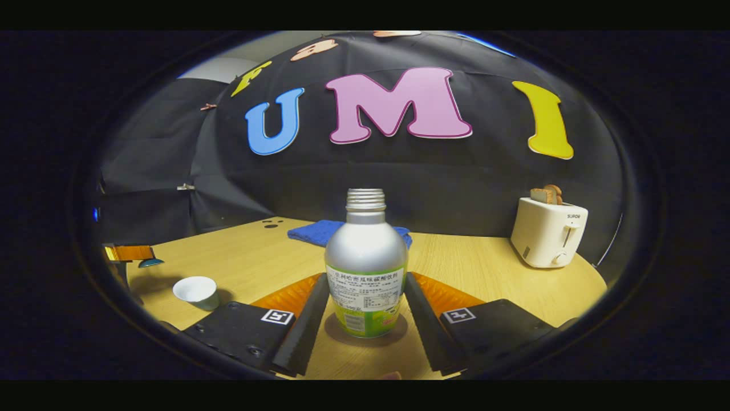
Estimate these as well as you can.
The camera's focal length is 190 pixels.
### Distance of the bottle at (x=366, y=262) from the lens?
approx. 0.115 m

### Compared with point (x=439, y=292), is point (x=469, y=309) closer to the camera?
yes

### What is the depth value of point (x=287, y=296)?
approx. 0.109 m

### Depth reading at point (x=457, y=322)?
approx. 0.069 m

### Tell me: point (x=311, y=280) or point (x=429, y=309), which is nearer the camera?
point (x=429, y=309)

### Estimate the real-world distance between the bottle at (x=366, y=262) and point (x=359, y=252).
approx. 0.009 m

